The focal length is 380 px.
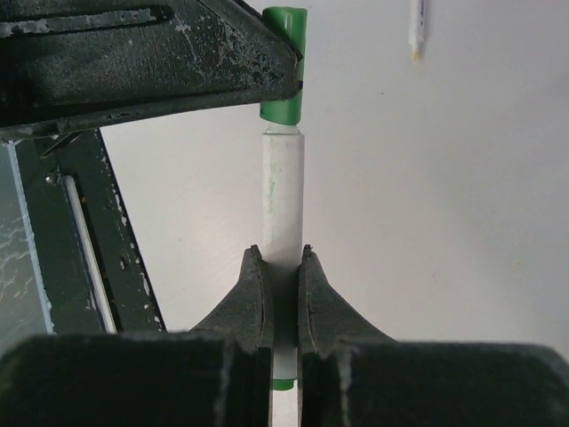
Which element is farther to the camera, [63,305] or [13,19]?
[63,305]

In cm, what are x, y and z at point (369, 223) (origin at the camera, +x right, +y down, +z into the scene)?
(7.0, 0.8, 31.3)

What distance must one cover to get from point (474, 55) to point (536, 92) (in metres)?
0.058

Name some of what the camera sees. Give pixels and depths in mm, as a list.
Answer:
- green cap (281, 110): 109 mm
- white-barrelled pen (281, 200): 115 mm

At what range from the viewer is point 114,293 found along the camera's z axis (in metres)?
0.386

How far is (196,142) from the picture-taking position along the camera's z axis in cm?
39.3

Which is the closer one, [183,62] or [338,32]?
[183,62]

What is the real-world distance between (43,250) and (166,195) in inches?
6.51

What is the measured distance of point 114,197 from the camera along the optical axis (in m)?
0.415

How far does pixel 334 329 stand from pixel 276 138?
0.190ft

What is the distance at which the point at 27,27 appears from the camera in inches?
3.46

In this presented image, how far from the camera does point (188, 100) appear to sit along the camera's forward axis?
10.1cm

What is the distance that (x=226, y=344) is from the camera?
3.5cm

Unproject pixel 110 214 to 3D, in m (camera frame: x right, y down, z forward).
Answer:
(-0.185, 0.001, 0.411)

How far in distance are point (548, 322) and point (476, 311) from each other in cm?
4.6

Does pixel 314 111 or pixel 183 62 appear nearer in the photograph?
pixel 183 62

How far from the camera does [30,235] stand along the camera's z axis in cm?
44.2

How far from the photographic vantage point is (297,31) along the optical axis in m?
0.101
